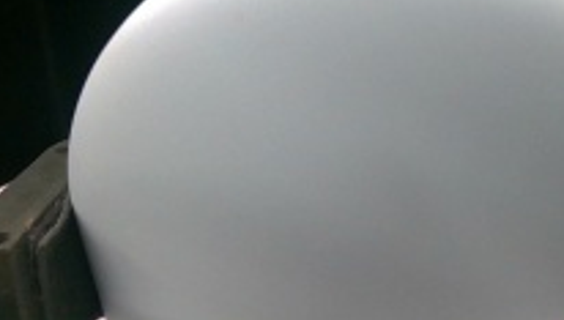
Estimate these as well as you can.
Input: Estimate depth: the pale blue brush at (368, 195).
Output: The camera is 6.9 cm from the pale blue brush at (368, 195).
Input: How far away does point (34, 28) sit from the point where this was shot?
Output: I'd estimate 124.9 cm.
Input: If you measured straight from point (34, 28) to the pale blue brush at (368, 195) with a ruler, what would you get?
Output: I get 132.3 cm.
Input: Depth estimate for point (149, 97), please.
Output: I'd say 6.9 cm.
Input: How far does the camera sit from point (127, 217)?
Output: Roughly 7.6 cm.
Input: What distance separates point (321, 184) from the camera?
Output: Its depth is about 6.9 cm.
